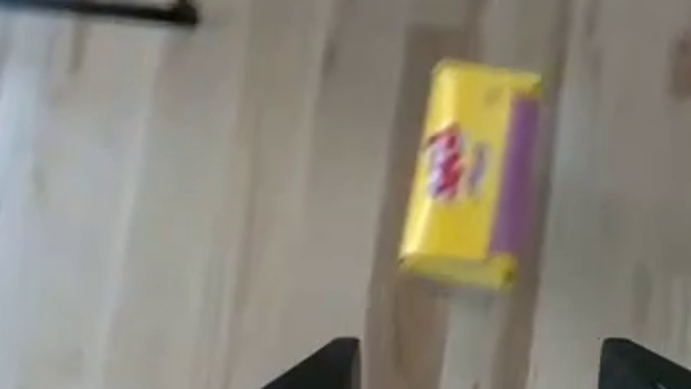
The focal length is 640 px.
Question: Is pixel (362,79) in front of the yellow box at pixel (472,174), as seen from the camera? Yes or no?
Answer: No.

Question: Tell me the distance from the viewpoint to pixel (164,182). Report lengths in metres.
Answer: 0.366 m.

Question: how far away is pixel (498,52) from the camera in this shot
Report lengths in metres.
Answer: 0.349 m.

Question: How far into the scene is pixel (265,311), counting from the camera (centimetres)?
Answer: 34.3 cm.

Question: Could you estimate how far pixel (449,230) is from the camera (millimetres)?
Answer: 208 mm.

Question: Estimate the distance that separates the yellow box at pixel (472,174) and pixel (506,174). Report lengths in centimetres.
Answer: 1.1 cm.

